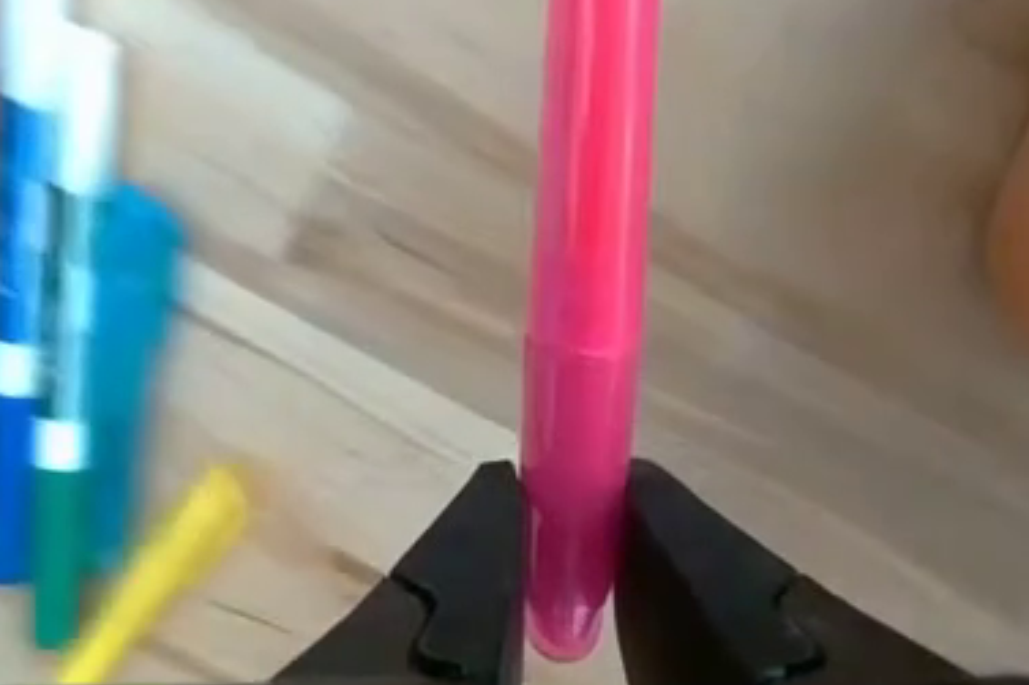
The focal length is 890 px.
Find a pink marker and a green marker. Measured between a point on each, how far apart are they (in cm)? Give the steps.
Pink marker: at (601, 34), depth ≈ 8.4 cm
Green marker: at (94, 53), depth ≈ 17.2 cm
Gap in the image plane ≈ 9.2 cm
Depth gap = 17.2 − 8.4 = 8.8 cm
Straight-line distance = √(gap in the image plane² + depth gap²) = √(9.2² + 8.8²) = 12.7 cm
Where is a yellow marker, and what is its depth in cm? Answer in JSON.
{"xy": [178, 558], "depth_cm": 19.3}
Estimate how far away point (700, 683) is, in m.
0.070
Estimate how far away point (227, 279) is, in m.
0.184
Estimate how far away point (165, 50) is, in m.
0.172
